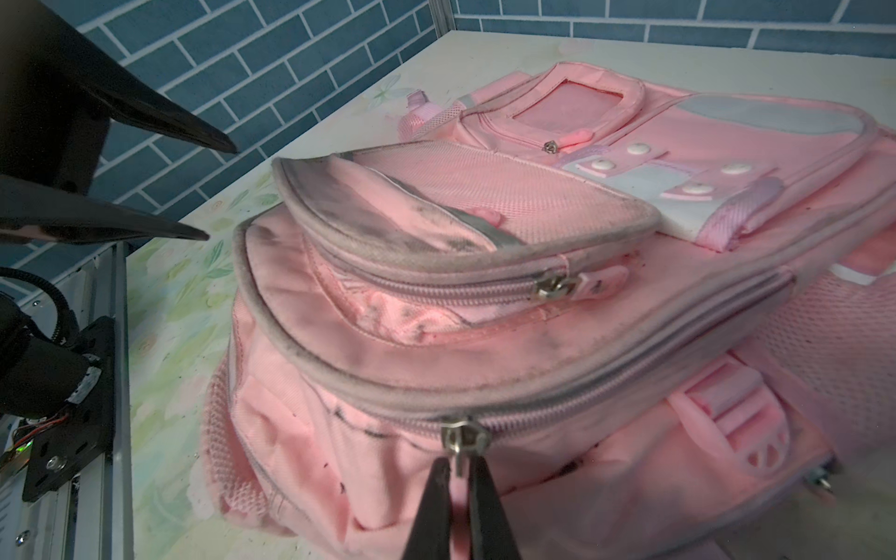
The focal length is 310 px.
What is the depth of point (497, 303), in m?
0.112
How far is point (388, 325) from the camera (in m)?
0.119
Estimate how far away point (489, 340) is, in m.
0.110
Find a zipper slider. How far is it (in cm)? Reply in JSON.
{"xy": [465, 436], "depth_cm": 8.7}
